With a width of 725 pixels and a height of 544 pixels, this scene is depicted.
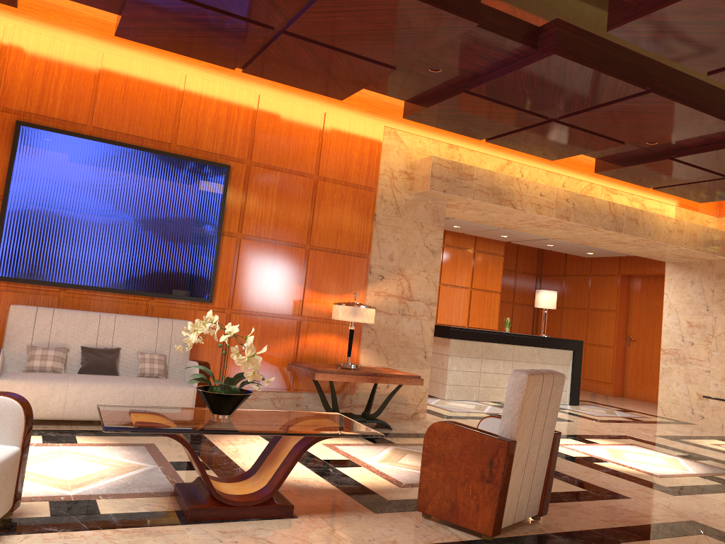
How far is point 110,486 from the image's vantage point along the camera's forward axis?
376 cm

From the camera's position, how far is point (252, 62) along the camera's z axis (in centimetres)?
556

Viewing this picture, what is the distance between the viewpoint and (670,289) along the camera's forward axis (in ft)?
37.1

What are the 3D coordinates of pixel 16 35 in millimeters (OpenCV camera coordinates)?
(-3175, -1937, 5759)

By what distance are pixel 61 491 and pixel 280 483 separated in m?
1.25

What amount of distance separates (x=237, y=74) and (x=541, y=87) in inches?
127

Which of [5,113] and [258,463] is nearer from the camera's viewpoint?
[258,463]

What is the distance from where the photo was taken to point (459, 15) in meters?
4.32

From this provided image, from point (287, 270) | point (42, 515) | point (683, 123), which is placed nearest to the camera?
point (42, 515)

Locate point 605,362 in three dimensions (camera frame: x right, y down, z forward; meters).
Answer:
(5.39, 2.56, 13.90)

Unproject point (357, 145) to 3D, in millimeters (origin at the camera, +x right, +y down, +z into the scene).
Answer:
(-63, -1195, 7400)

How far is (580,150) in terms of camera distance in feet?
23.3

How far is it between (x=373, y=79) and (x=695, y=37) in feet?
8.44

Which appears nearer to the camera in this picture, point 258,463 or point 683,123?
point 258,463

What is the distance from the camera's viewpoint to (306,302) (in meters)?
7.00

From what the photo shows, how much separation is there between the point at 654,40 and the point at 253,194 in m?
4.10

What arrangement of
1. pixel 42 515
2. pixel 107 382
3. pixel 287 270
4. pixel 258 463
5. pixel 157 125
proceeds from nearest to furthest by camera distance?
pixel 42 515, pixel 258 463, pixel 107 382, pixel 157 125, pixel 287 270

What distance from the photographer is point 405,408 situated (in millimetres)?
7610

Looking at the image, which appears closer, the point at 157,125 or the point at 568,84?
the point at 568,84

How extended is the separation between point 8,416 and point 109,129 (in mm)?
3681

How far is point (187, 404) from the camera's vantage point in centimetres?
562

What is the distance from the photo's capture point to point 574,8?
5744 mm

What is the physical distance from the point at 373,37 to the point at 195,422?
3.06m
